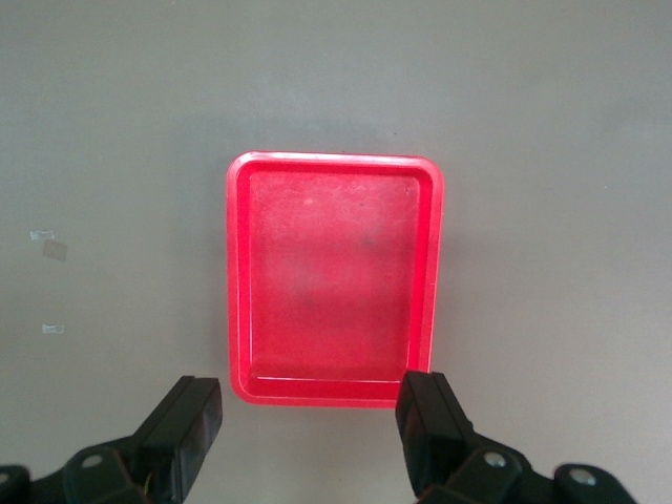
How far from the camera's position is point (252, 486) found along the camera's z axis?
60.3 cm

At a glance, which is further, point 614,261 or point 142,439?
point 614,261

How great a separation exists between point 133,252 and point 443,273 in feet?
1.35

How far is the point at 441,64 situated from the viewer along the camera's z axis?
1.614 feet

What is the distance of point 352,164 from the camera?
0.50 m

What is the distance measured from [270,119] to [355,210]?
0.511ft

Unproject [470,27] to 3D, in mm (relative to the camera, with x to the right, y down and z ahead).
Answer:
(159, -272, 484)

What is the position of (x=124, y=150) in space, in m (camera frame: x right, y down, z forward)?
(-0.272, -0.131, 0.512)

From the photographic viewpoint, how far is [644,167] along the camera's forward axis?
1.687 ft

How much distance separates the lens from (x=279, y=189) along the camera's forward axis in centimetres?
51.8

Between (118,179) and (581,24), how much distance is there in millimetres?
603

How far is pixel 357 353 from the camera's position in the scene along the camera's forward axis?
560 mm

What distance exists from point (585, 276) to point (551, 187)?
131 mm

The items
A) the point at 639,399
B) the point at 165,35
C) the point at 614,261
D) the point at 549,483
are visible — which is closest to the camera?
the point at 549,483

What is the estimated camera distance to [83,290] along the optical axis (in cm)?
54.7

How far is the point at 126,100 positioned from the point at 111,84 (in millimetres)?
25

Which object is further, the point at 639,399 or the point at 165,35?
the point at 639,399

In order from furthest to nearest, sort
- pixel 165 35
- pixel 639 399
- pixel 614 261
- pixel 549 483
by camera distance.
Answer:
pixel 639 399 → pixel 614 261 → pixel 165 35 → pixel 549 483

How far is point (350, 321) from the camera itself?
55.2cm

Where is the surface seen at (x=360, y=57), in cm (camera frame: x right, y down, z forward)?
(2.7, -23.8, 49.1)

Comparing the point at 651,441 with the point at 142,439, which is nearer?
the point at 142,439

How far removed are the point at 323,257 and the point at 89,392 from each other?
39.0 centimetres

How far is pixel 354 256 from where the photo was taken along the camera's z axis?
1.756 feet
